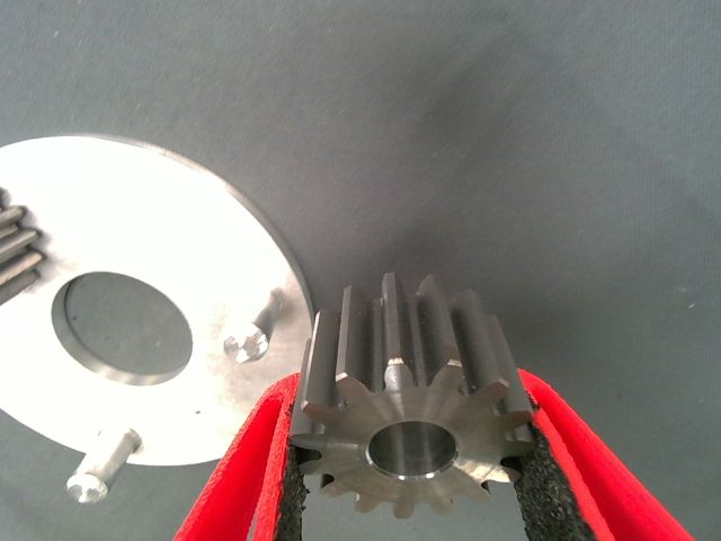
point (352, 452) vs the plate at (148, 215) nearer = Point (352, 452)
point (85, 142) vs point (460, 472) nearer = Point (460, 472)
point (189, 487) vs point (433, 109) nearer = Point (433, 109)
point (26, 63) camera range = 11.5 centimeters
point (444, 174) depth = 12.7 centimeters
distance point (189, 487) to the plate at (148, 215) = 13.2 centimeters
